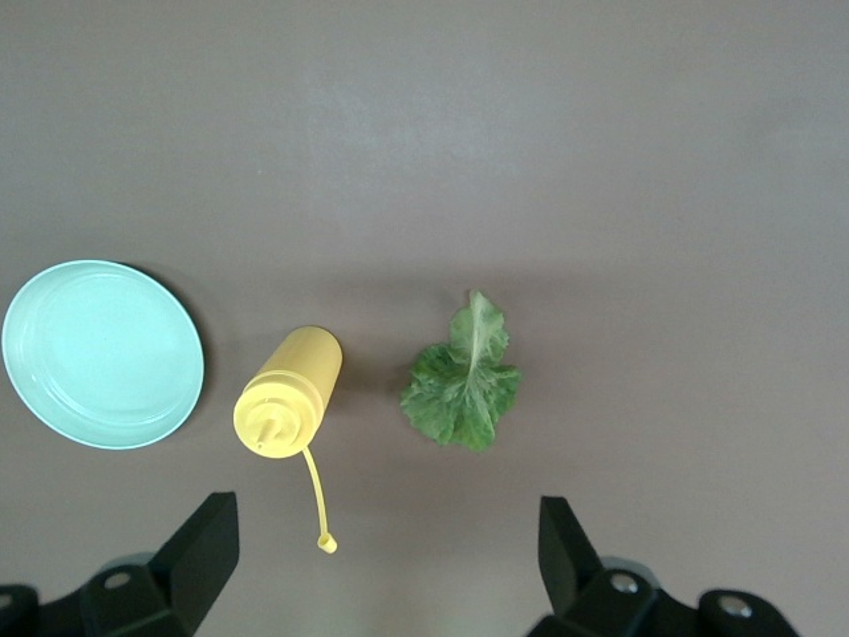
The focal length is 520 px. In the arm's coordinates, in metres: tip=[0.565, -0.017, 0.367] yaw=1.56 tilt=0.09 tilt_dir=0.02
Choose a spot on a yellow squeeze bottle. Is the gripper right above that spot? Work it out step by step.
Yellow squeeze bottle: pixel (279, 412)
Going straight down, the gripper lands at: (412, 303)
Offset right in the picture ≈ -0.094 m
Offset up in the picture ≈ -0.049 m
Picture right, in the arm's axes = (cos(yaw), sin(yaw)) = (cos(1.56), sin(1.56)) = (0.011, 1.000)
Picture up, in the arm's axes = (-sin(yaw), cos(yaw)) = (-1.000, 0.011)
Move = offset right × picture right + offset up × picture up = -0.094 × (0.011, 1.000) + (-0.049) × (-1.000, 0.011) = (0.048, -0.095) m
New position = tip + move = (0.565, -0.017) + (0.048, -0.095) = (0.613, -0.112) m
Length of the move = √(0.048² + (-0.095)²) = 0.106 m
Lined up (within 0.02 m)? 0.106 ≥ 0.02, so no
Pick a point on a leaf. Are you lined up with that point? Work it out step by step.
Leaf: pixel (455, 398)
Going straight down, the gripper lands at: (412, 303)
Offset right in the picture ≈ 0.044 m
Offset up in the picture ≈ -0.099 m
Picture right, in the arm's axes = (cos(yaw), sin(yaw)) = (cos(1.56), sin(1.56)) = (0.011, 1.000)
Picture up, in the arm's axes = (-sin(yaw), cos(yaw)) = (-1.000, 0.011)
Move = offset right × picture right + offset up × picture up = 0.044 × (0.011, 1.000) + (-0.099) × (-1.000, 0.011) = (0.099, 0.043) m
New position = tip + move = (0.565, -0.017) + (0.099, 0.043) = (0.664, 0.026) m
Length of the move = √(0.099² + 0.043²) = 0.108 m
Lined up (within 0.02 m)? 0.108 ≥ 0.02, so no
